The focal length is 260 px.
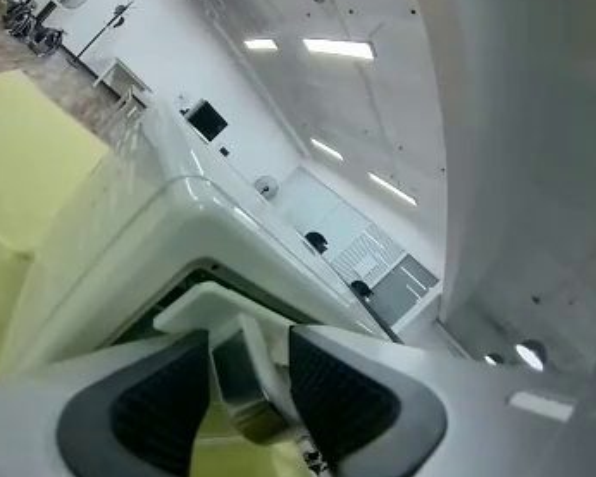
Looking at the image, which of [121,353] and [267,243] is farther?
[267,243]

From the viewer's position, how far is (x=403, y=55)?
266.5cm

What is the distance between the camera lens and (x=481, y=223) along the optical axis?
241.5 cm

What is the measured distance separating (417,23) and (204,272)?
3.346 metres

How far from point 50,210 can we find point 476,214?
2803mm

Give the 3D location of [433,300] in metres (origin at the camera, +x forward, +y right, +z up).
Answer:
(4.721, 2.522, -1.179)

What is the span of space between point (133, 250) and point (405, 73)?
3.777 m

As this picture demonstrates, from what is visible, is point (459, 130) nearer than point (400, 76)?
Yes

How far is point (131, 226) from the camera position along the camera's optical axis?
0.336ft

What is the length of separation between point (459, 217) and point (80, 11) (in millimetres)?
6362

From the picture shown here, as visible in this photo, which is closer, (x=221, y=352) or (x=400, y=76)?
(x=221, y=352)

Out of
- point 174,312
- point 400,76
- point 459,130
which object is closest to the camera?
point 174,312

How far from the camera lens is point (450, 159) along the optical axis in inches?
67.43

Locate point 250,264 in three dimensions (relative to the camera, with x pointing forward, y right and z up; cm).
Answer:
(12.0, -2.2, -1.2)

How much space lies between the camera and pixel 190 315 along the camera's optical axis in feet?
0.335

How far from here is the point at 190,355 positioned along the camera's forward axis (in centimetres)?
9.2

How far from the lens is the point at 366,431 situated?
0.245 ft

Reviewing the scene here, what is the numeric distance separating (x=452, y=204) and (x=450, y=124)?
3.136ft

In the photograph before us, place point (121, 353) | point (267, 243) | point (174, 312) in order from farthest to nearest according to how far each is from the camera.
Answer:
point (267, 243) → point (174, 312) → point (121, 353)

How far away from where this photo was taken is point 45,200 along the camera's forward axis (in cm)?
31.1

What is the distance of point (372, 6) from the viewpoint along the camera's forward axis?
7.610 ft

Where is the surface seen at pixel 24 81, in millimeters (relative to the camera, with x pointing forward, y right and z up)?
(407, -760, 429)

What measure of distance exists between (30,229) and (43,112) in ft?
1.488
